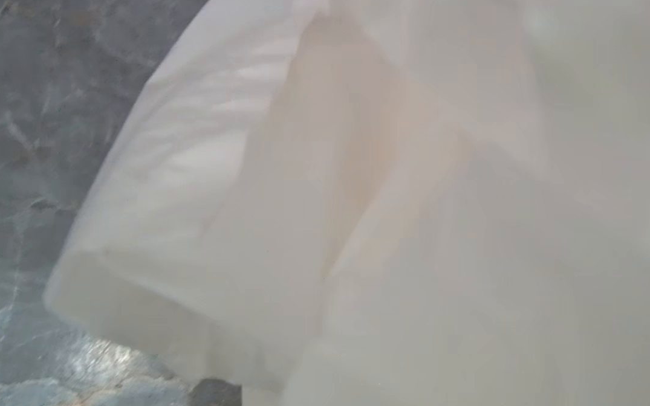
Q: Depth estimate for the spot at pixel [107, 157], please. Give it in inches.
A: 6.1 inches
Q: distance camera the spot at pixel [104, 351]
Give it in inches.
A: 6.4 inches
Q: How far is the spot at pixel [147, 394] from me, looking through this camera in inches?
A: 6.6 inches
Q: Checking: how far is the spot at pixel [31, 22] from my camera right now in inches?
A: 5.8 inches
